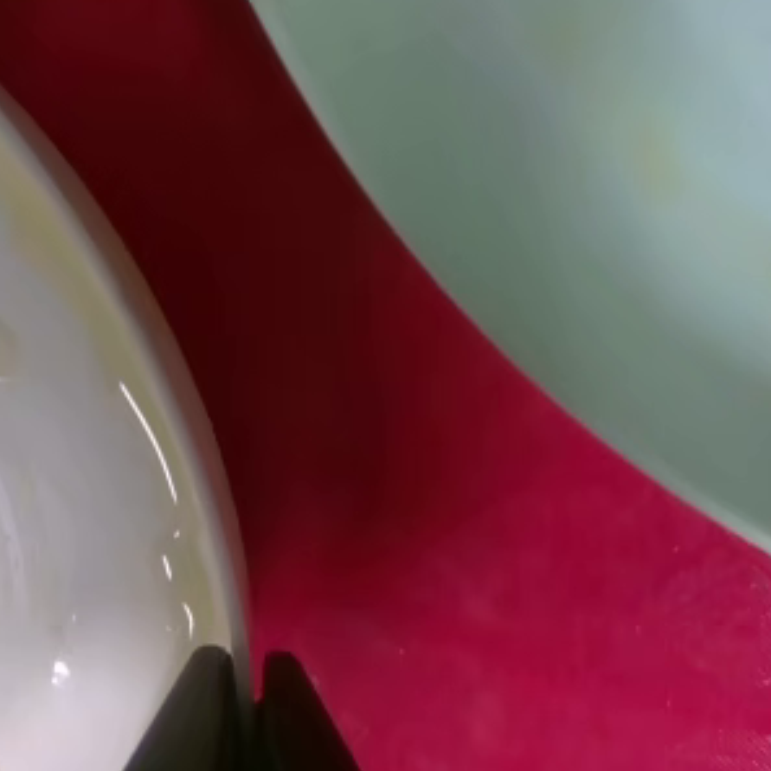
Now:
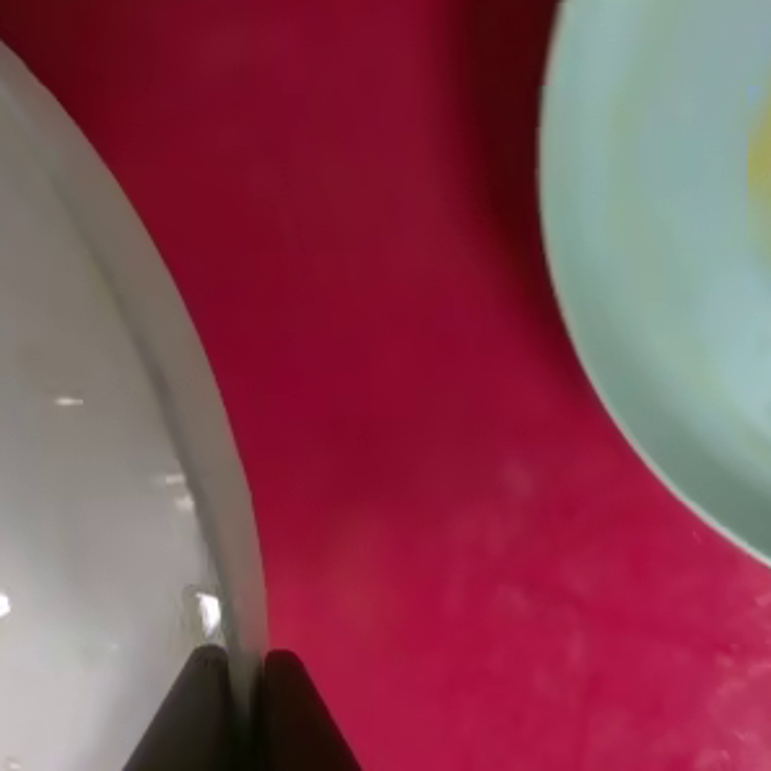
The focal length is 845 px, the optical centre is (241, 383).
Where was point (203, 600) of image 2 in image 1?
moved
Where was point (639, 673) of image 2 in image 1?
[612, 769]
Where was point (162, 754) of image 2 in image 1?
on the gripper
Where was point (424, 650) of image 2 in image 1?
hidden
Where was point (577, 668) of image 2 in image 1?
[498, 757]
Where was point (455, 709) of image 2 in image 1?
out of view
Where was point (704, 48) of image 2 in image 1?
out of view
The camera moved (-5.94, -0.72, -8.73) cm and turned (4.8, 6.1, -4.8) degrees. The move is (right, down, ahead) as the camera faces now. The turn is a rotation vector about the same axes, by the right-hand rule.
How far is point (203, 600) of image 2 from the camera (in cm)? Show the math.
Match in image 1: it moved, so can't triangulate
Depth by eye ≈ 12.0 cm
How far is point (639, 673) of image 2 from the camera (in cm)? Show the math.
Match in image 1: (612, 769)
Lens distortion: small
Without the rotation = (612, 769) rotated by (-4.8, -6.1, 4.8) degrees = (487, 868)
Shift in y = 868 − 673 = 195 px
Pixels from centre = 868 − 383 = 485 px
Depth = (focal length × move down − pixels from centre × move ahead) ÷ shift = (845 × (-0.72) − 485 × (-8.73)) ÷ 195 = (-608.4 − (-4234.05)) ÷ 195 = 3625.65 ÷ 195 = 18.6 cm
